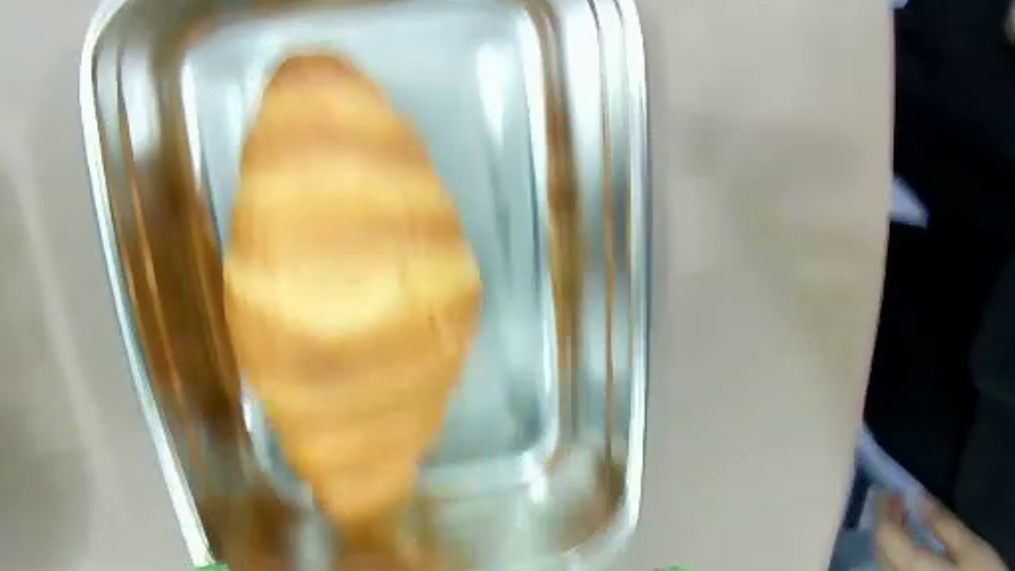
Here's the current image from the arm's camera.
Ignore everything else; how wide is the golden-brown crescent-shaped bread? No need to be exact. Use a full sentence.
The golden-brown crescent-shaped bread has a width of 7cm.
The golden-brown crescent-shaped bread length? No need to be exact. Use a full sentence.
Taking its longest dimension, the golden-brown crescent-shaped bread measures about 10cm.
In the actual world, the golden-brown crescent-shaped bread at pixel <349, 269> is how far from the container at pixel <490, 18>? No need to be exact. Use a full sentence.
The distance of the golden-brown crescent-shaped bread at pixel <349, 269> from the container at pixel <490, 18> is about 9cm.
